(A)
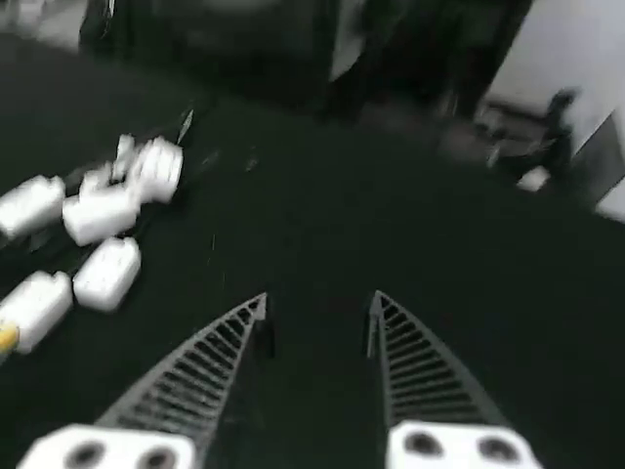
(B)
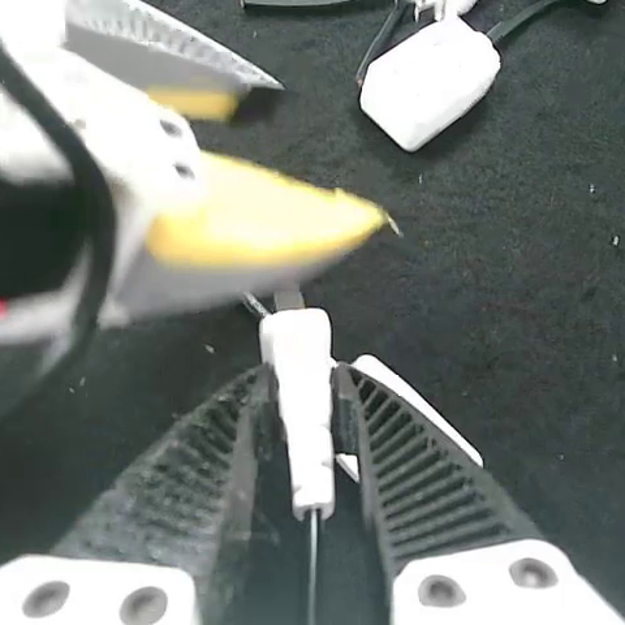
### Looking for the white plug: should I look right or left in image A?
Left.

